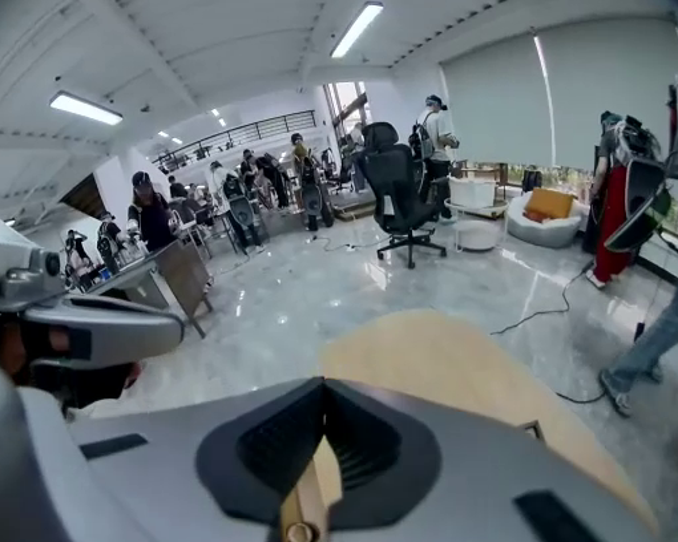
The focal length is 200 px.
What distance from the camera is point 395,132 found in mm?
1242

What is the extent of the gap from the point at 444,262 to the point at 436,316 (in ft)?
4.305

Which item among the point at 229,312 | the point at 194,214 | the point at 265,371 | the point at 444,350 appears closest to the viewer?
the point at 444,350

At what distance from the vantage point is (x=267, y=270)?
2255mm

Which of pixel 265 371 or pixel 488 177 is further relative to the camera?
pixel 488 177

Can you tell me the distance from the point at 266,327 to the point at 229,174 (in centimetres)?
231.4

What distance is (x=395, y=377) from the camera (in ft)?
1.363

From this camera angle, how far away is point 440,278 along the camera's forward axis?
1477 mm

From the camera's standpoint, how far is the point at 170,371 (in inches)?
42.38

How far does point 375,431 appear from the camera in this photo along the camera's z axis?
2.90 inches

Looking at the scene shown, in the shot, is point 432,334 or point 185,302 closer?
point 432,334

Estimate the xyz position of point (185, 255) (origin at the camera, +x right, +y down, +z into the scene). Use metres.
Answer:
(-1.325, -0.150, 1.482)

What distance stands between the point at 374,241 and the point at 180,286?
202.3 cm

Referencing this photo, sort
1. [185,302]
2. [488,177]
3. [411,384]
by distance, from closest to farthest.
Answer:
[411,384] < [185,302] < [488,177]

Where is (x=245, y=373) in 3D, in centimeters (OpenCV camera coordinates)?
(-54.1, 59.6, 101.3)

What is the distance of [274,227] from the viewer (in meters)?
3.621

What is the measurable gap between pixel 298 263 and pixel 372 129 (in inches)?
59.47

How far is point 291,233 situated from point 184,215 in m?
2.076

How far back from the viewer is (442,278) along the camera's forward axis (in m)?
1.473

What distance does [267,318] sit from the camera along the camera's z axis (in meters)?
1.456

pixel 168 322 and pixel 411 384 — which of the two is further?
pixel 411 384

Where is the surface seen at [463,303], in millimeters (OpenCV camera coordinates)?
(806, 201, 1187)

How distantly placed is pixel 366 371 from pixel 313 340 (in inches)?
30.75
